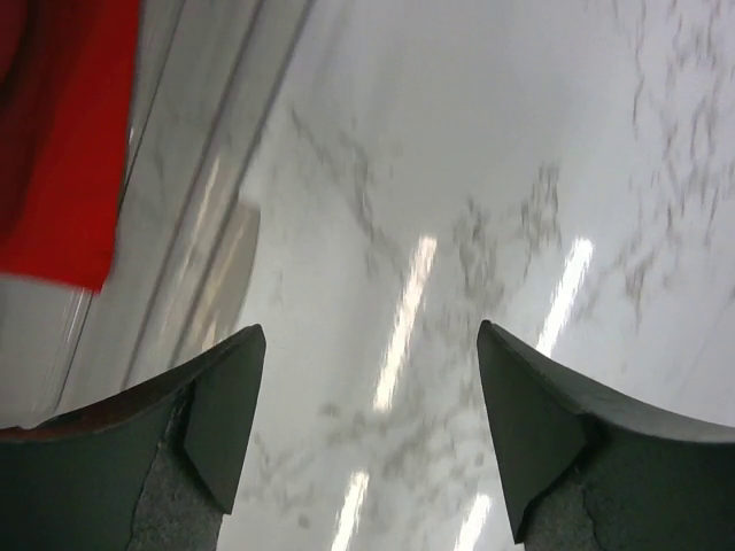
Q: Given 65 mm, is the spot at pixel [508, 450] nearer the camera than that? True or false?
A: false
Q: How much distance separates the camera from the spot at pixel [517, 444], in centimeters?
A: about 10.7 cm
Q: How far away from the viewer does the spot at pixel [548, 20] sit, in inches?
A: about 8.6 in
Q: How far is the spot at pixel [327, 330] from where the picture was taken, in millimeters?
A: about 259 mm
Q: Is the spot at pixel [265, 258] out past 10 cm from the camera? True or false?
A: true
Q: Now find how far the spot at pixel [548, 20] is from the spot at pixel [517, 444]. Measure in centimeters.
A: about 20.7 cm
